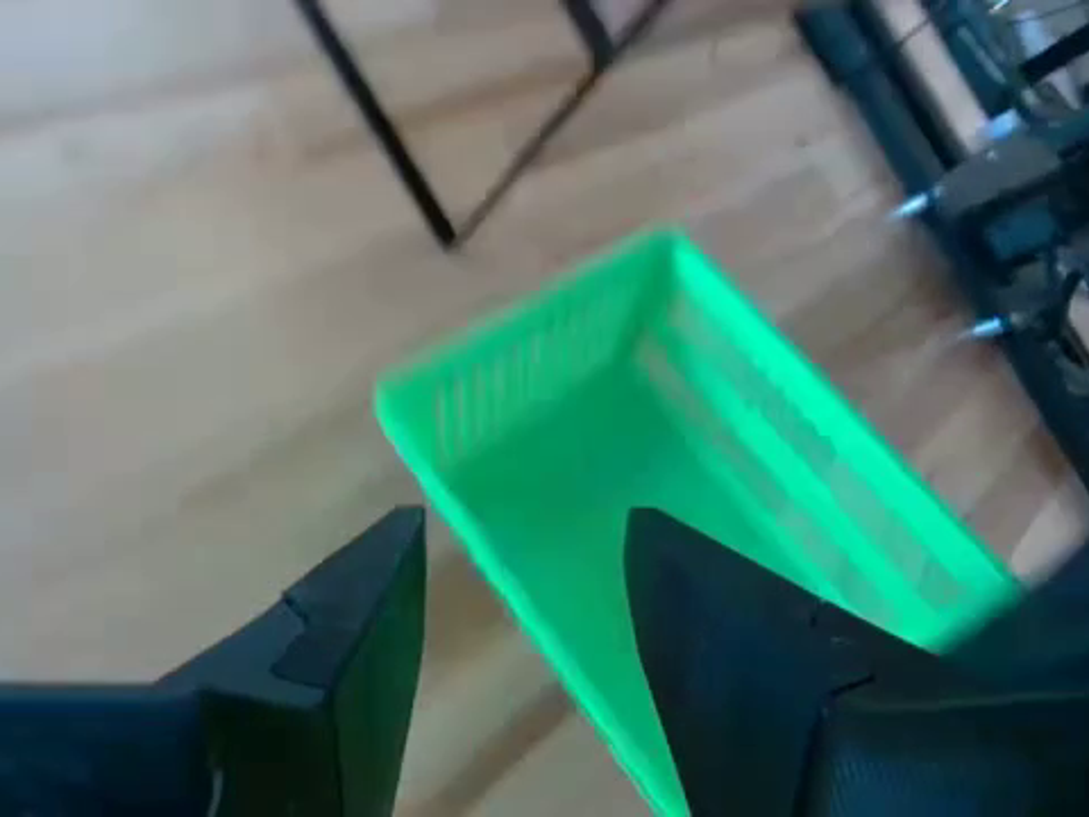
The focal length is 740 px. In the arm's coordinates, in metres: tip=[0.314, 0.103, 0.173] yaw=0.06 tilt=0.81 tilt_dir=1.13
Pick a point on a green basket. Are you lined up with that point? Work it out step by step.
Green basket: pixel (627, 398)
Where the gripper would land if lowered vertically: (270, 621)
Gap right in the image: about 0.156 m
Gap up in the image: about 0.108 m
Image right, in the arm's axes = (cos(yaw), sin(yaw)) = (cos(0.06), sin(0.06)) = (0.998, 0.060)
Image up, in the arm's axes = (-sin(yaw), cos(yaw)) = (-0.060, 0.998)
Move = gap right * image right + gap up * image up = 0.156 * (0.998, 0.060) + 0.108 * (-0.060, 0.998) = (0.149, 0.117) m
Target = tip + move = (0.314, 0.103) + (0.149, 0.117) = (0.463, 0.220) m
Length of the move = sqrt(0.149^2 + 0.117^2) = 0.189 m
Lined up (within 0.02 m)? 0.189 >= 0.02, so no
